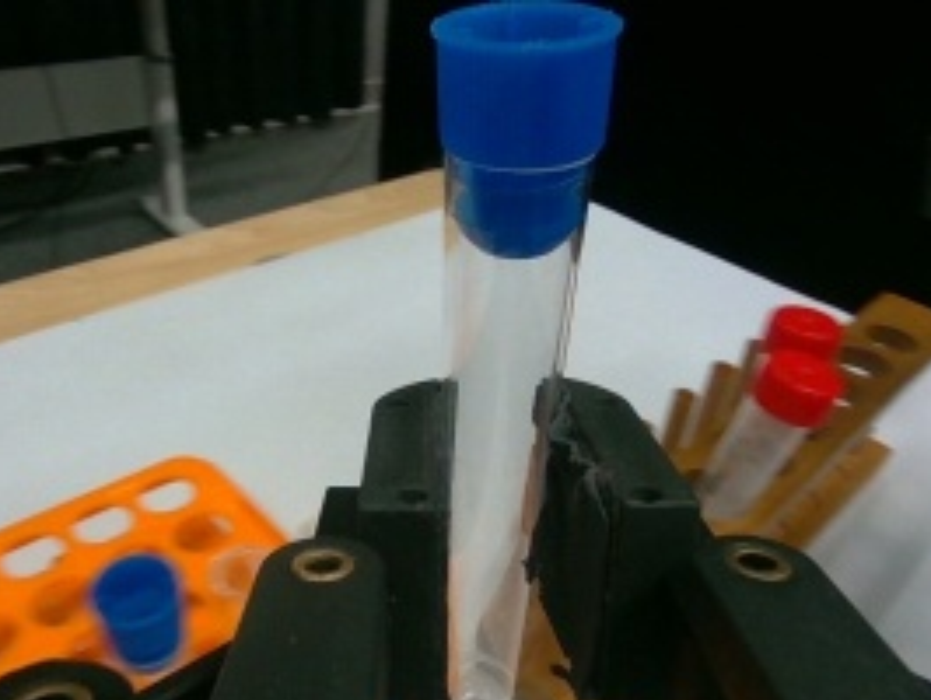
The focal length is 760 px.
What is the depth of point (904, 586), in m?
0.32
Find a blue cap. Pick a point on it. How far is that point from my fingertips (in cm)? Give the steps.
Where the fingertips would meet: at (488, 471), depth ≈ 11.4 cm
Blue cap: at (523, 50), depth ≈ 5.3 cm
Ahead = object depth - fingertip depth = 5.3 - 11.4 = -6.1 cm
Right of the fingertips ≈ -0.3 cm
Down from the fingertips ≈ -3.3 cm
Total distance = √(ahead² + right² + down²) = √((-6.1)² + (-0.3)² + (-3.3)²) = 6.9 cm
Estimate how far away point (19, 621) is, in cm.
21.2
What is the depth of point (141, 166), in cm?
215.5
